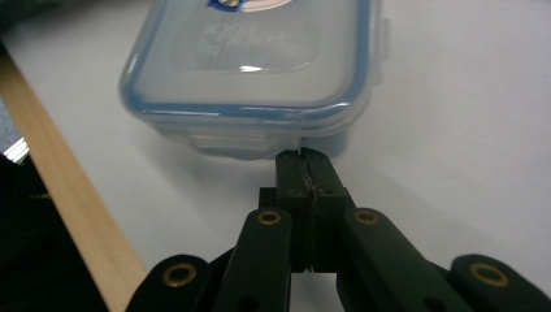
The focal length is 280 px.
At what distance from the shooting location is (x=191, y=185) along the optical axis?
0.143 meters

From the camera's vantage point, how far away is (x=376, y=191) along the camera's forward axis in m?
0.122

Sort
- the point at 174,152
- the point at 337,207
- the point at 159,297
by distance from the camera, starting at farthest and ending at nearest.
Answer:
the point at 174,152
the point at 337,207
the point at 159,297

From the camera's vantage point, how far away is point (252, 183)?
0.132 meters

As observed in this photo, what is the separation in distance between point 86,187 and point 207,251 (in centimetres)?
8.5

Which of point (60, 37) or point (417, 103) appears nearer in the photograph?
point (417, 103)

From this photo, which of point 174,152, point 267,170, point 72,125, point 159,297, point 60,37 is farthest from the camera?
point 60,37

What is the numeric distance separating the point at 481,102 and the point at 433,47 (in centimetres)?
3.8

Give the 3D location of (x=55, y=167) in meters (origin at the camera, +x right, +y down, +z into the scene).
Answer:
(-0.131, 0.007, 0.167)

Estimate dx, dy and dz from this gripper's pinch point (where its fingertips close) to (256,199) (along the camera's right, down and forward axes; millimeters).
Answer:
(-17, 13, 15)

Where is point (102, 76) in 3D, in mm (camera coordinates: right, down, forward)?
(-116, -53, 188)

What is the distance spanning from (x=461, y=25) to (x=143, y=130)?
0.182 m

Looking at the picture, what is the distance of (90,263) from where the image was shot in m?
0.139

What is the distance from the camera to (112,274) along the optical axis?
0.440 ft

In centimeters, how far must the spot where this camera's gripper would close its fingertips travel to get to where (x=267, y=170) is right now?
1.9

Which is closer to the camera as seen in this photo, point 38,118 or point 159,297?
point 159,297

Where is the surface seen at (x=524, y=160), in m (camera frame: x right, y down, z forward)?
(0.102, 0.002, 0.115)

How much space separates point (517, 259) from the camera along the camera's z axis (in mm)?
102

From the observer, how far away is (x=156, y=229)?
138mm

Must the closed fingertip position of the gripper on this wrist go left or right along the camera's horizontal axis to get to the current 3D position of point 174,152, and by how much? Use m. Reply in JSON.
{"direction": "left", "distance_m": 0.063}

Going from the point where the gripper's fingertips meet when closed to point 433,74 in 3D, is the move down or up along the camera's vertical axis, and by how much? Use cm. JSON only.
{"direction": "up", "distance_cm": 4.6}

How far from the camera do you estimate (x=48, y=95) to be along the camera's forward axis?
0.191m

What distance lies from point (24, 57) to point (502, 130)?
12.19 inches

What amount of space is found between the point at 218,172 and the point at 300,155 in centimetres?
5.2

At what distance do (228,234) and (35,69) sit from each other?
0.199m

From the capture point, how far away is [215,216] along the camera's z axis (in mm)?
134

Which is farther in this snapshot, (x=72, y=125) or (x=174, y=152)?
(x=72, y=125)
